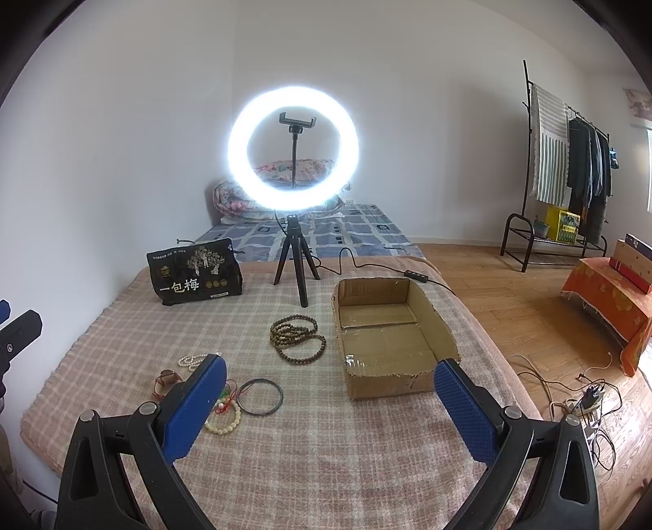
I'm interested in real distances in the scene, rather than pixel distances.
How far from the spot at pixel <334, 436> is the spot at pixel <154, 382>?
12.4 inches

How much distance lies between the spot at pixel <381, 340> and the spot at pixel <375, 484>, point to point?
10.2 inches

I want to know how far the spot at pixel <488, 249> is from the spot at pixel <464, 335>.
71.6 inches

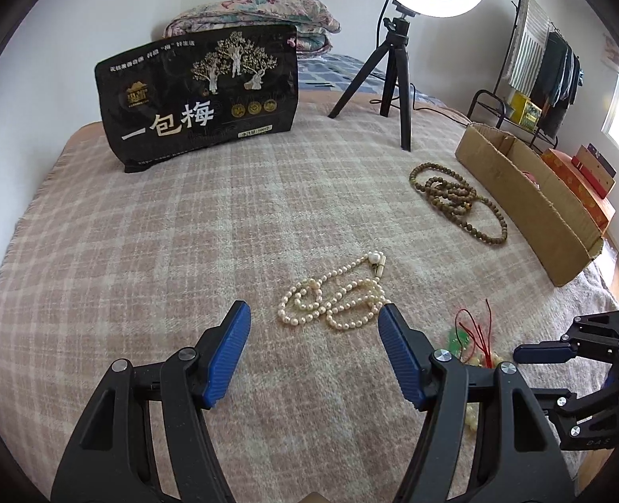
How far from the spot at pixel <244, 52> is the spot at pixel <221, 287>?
9.6 inches

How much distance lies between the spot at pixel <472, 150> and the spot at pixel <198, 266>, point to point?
14.1 inches

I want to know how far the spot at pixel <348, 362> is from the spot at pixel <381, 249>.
3.6 inches

